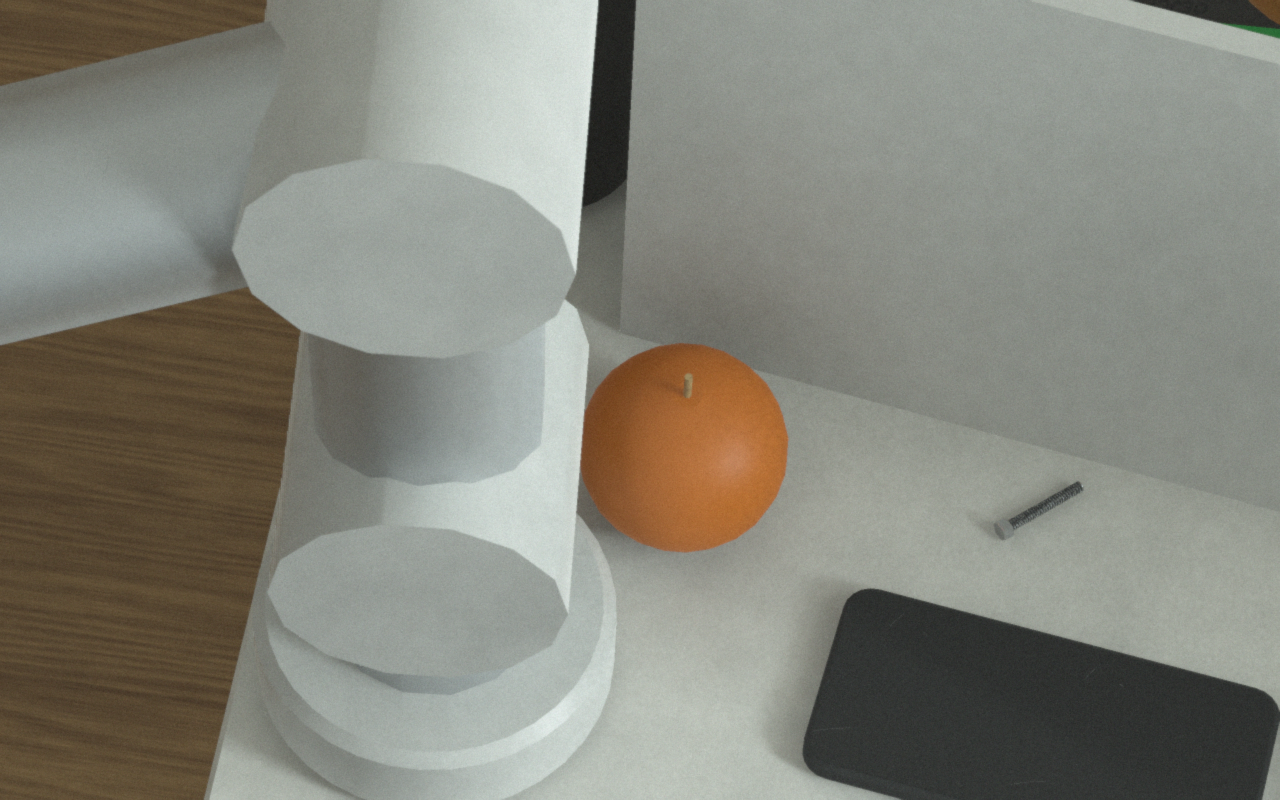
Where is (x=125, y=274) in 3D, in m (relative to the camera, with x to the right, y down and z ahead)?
(-0.130, -0.032, 1.000)

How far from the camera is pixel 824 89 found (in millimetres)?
1180

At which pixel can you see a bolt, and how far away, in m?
(1035, 511), 1.280 m

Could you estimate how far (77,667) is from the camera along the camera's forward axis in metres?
2.15

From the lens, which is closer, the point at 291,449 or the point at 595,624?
the point at 291,449

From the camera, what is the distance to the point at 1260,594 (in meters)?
1.27

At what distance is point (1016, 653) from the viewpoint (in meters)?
1.25

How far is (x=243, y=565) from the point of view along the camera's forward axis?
2.19 metres

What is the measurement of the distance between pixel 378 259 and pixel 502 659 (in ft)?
0.66

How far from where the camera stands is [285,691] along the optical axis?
120.3cm

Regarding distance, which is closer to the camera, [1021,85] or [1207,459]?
[1021,85]

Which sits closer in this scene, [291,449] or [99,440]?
[291,449]

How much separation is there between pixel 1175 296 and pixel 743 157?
13.9 centimetres

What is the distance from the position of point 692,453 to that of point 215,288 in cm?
25.1

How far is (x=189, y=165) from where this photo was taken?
3.236 ft

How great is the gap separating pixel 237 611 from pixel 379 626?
3.415 feet

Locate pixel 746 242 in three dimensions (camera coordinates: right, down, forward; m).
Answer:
(0.034, -0.050, 1.255)

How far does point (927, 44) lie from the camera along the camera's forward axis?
1.15 m
